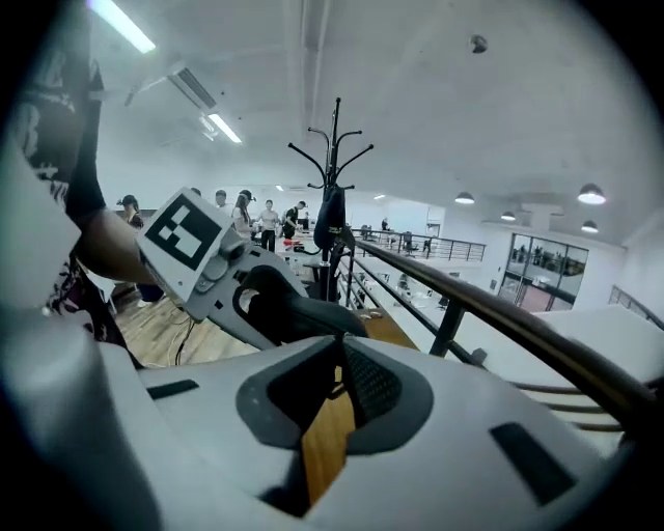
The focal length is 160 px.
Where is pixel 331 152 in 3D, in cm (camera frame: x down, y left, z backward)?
(-51.1, 2.5, -66.5)

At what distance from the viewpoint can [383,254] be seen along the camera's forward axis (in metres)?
1.019

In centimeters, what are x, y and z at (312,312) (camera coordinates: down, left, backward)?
(5.4, 2.4, -15.4)

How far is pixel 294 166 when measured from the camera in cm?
385.8

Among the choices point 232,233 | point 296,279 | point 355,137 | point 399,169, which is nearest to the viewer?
point 232,233

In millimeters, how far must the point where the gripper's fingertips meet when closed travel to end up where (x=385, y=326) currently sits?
665

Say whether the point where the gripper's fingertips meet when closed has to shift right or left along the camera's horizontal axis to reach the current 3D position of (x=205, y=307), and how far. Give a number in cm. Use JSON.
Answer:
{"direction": "left", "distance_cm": 11.8}

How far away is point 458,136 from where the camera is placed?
7.828 feet

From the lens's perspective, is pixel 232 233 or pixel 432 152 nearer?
pixel 232 233

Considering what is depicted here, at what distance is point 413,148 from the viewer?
3194 mm

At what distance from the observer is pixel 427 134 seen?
2.661 metres

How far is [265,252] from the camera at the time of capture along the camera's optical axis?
192mm

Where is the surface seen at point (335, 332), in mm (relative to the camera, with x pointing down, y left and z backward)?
(68, 1, -138)

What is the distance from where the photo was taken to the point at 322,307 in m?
0.163

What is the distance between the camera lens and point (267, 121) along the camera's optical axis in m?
2.662

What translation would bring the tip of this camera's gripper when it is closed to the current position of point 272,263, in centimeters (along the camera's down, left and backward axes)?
(-4.8, 7.6, -8.7)

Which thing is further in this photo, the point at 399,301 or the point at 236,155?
the point at 236,155

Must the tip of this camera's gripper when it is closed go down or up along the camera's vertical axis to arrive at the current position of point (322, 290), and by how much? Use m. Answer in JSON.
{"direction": "down", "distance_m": 0.117}

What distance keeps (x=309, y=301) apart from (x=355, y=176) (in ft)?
14.786

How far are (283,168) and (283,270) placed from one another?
184.66 inches

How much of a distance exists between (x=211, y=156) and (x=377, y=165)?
185.30 inches

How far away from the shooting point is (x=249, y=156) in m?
3.514

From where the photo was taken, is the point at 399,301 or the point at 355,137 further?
the point at 355,137

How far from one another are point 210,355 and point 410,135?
198.10 inches

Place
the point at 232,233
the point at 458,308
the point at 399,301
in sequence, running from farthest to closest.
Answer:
1. the point at 399,301
2. the point at 458,308
3. the point at 232,233

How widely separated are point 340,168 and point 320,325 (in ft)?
2.384

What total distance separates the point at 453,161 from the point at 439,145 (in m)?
0.711
